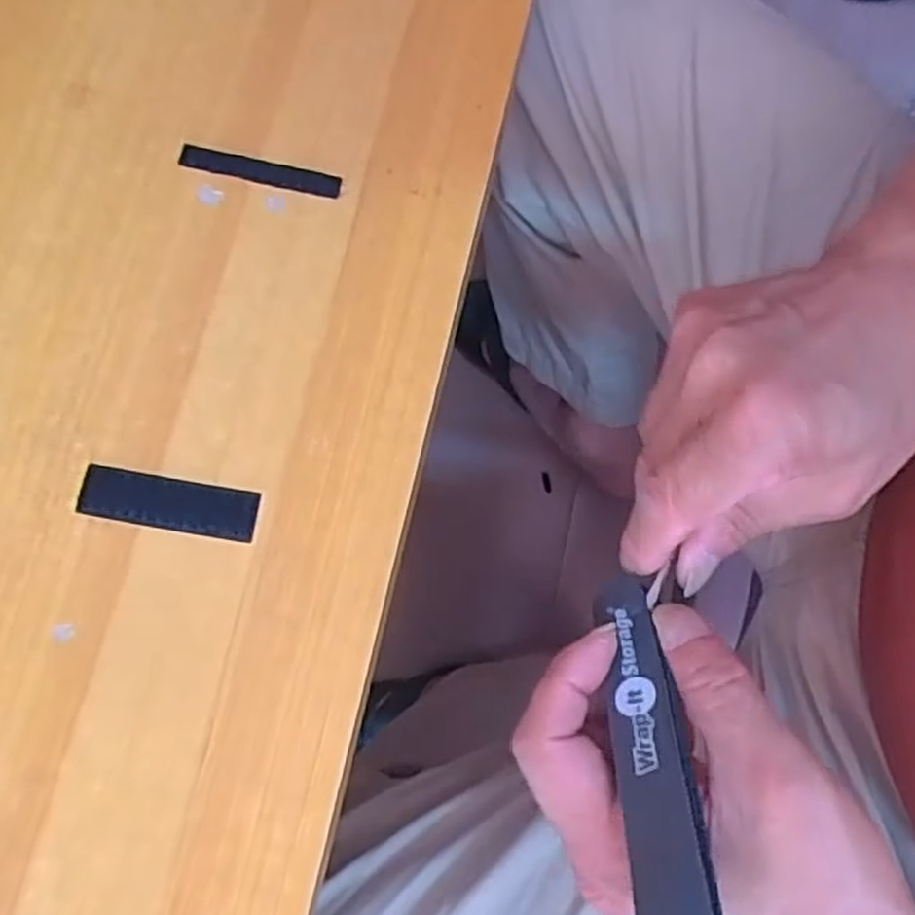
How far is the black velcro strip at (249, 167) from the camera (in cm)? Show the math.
Edges: (179, 154), (340, 189)
Actual span ≈ 7.0 cm
Apparent span = √((340 − 179)² + (189 − 154)²) = 165 px
Focal length ≈ 770 px
Depth = focal length × actual span / apparent span = 770 × 7.0 / 165 = 32.7 cm
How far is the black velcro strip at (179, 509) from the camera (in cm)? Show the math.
Edges: (80, 488), (256, 519)
Actual span ≈ 6.9 cm
Apparent span = √((256 − 80)² + (519 − 488)²) = 179 px
Depth = focal length × actual span / apparent span = 770 × 6.9 / 179 = 29.7 cm
